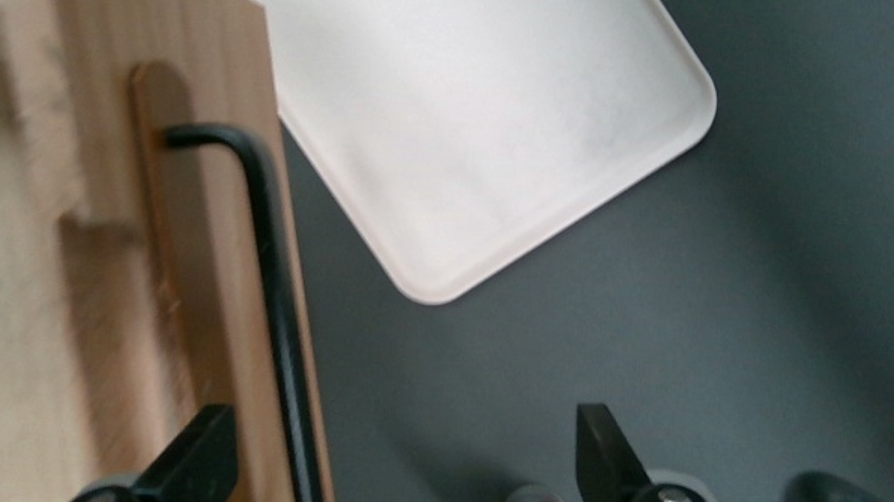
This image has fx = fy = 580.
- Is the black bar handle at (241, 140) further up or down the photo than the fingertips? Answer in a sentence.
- The black bar handle at (241, 140) is further up in the photo.
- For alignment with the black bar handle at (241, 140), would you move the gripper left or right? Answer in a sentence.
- In this image, the black bar handle at (241, 140) sits on the gripper's left.
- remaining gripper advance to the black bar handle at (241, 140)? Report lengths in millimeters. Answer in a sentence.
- To be level with the black bar handle at (241, 140), the gripper must still advance 21 millimeters.
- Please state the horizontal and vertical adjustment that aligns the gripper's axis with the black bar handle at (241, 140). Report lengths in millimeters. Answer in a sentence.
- To center the black bar handle at (241, 140) on the tool axis, the gripper moves 47 millimeters to the left and 73 millimeters up.
